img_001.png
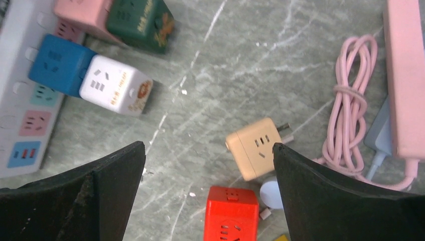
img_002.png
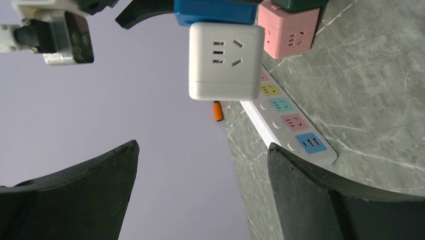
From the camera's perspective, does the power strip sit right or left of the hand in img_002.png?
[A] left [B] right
B
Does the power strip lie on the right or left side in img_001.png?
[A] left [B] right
A
